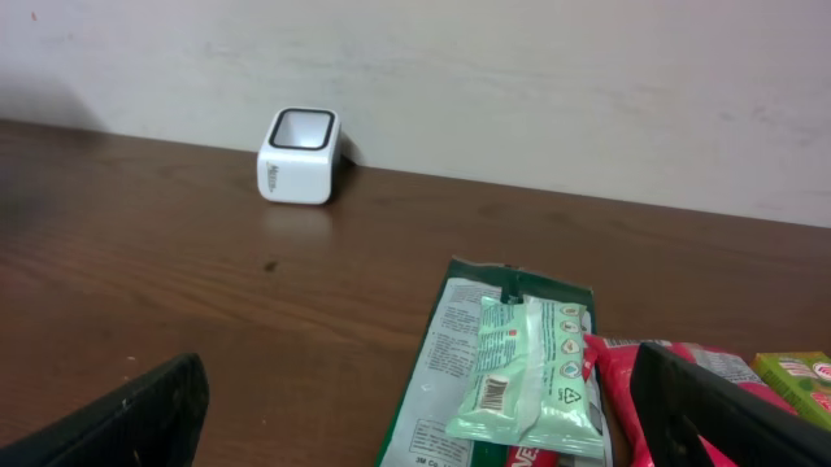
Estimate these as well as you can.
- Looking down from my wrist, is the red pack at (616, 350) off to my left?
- no
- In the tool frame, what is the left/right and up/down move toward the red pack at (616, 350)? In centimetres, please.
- 14.8 centimetres to the right, 13.4 centimetres down
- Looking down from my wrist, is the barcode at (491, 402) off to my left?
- no
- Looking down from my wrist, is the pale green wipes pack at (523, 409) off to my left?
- no
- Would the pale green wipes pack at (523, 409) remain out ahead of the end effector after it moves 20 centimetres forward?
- no
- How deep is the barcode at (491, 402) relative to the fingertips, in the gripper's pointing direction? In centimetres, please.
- 11.7 centimetres
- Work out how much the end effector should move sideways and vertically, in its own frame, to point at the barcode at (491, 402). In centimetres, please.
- 4.8 centimetres to the right, 12.9 centimetres down
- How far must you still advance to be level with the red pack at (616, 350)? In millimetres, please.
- 171 millimetres
